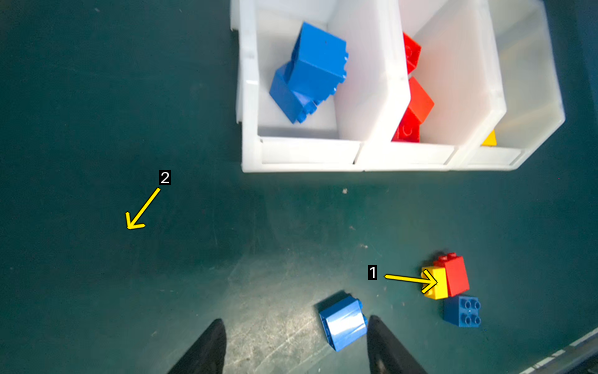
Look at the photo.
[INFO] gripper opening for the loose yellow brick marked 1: 2.5 cm.
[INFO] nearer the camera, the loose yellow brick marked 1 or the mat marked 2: The mat.
